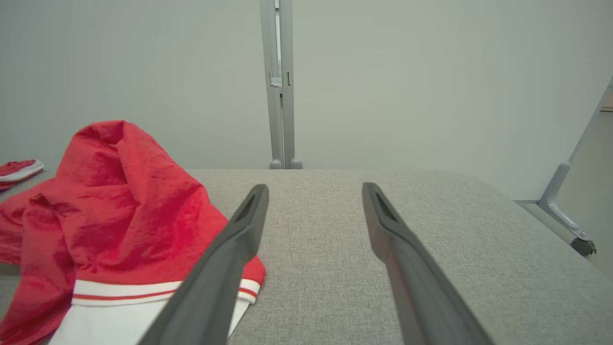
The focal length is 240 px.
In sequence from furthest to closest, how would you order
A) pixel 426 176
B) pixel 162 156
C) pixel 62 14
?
pixel 62 14 > pixel 426 176 > pixel 162 156

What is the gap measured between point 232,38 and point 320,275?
619mm

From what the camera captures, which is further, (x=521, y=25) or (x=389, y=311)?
(x=521, y=25)

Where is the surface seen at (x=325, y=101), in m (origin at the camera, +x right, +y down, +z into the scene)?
(0.057, -0.208, 0.695)

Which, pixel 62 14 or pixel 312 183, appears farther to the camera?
pixel 62 14

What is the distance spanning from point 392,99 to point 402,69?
86mm

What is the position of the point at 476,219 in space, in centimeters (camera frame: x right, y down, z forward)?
(23.5, 6.6, 32.1)

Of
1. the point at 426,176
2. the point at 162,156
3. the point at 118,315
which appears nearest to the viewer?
the point at 118,315

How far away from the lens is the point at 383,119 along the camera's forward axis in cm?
72.2

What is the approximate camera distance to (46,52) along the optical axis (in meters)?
0.599

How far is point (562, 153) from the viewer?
2.585 feet

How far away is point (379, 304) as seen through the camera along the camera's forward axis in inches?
8.23

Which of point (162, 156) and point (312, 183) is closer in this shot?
point (162, 156)

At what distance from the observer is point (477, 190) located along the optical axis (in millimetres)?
399

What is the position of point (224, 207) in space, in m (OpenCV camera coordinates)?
(-0.112, 0.049, 0.323)

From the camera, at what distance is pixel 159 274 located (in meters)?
0.219

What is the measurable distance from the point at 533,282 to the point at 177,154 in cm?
84.7

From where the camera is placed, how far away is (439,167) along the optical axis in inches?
31.66

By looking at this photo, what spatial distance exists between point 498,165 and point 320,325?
913mm

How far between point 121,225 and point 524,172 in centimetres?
113.3

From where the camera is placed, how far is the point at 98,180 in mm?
249

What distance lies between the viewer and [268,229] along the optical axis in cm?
28.6

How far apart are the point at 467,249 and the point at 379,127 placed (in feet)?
1.703
